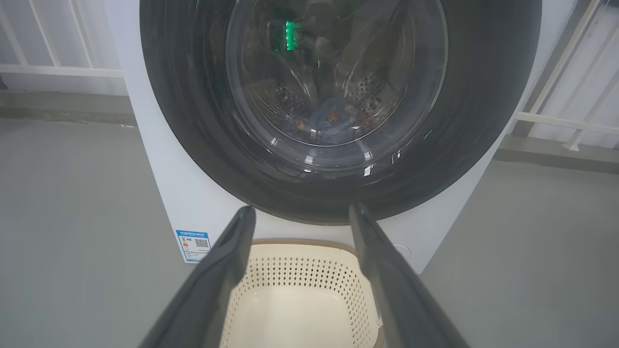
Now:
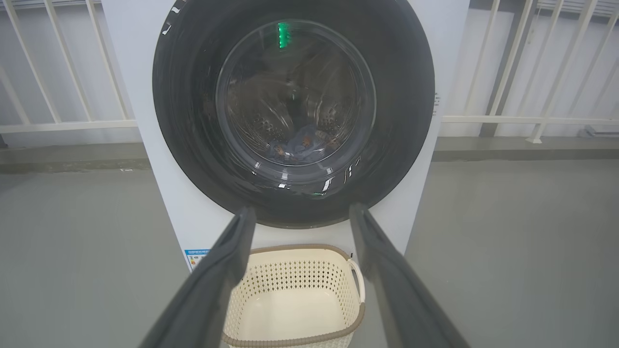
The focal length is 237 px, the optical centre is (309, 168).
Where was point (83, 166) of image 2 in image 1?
[82, 117]
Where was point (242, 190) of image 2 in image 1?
[249, 171]
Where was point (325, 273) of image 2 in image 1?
[335, 275]
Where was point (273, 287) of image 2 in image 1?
[274, 282]
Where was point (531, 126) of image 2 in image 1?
[571, 131]
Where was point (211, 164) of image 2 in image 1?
[214, 135]
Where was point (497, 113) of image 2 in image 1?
[538, 111]
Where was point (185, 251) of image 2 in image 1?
[177, 231]
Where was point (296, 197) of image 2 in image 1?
[316, 189]
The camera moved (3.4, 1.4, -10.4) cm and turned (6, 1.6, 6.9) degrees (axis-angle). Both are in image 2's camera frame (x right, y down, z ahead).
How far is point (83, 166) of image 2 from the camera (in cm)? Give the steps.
Match in image 1: (82, 117)
Lens distortion: too large to triangulate
Estimated depth ≈ 112.4 cm
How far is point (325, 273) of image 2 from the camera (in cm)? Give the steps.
Match in image 1: (335, 275)
Lens distortion: small
Without the rotation = (335, 275) rotated by (-6, -1.6, -6.9) degrees = (344, 302)
Parallax in y = 302 - 273 = 29 px
Pixels from centre = 302 - 168 = 134 px
Depth = (focal length × move down - pixels from centre × move ahead) / parallax = (237 × 1.4 - 134 × (-10.4)) / 29 = (331.8 - (-1393.6)) / 29 = 1725.4 / 29 = 59.5 cm
